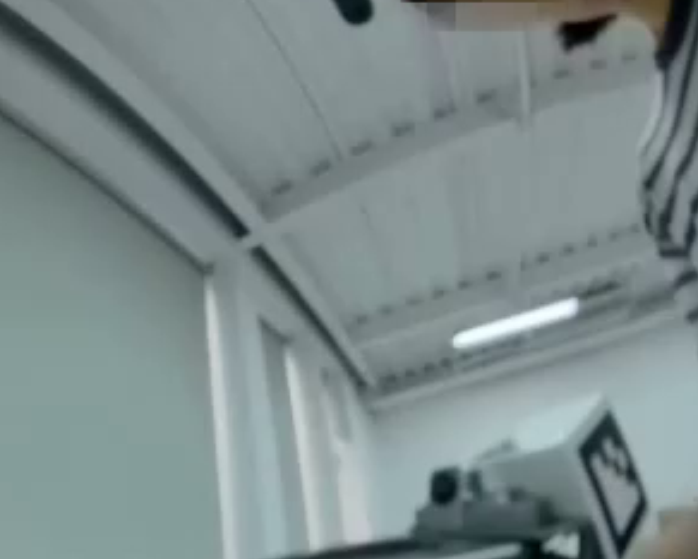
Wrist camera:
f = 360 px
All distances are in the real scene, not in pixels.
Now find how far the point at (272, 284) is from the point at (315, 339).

0.68 m.

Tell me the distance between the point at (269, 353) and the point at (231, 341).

0.64 m.

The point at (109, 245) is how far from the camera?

1.17 m.

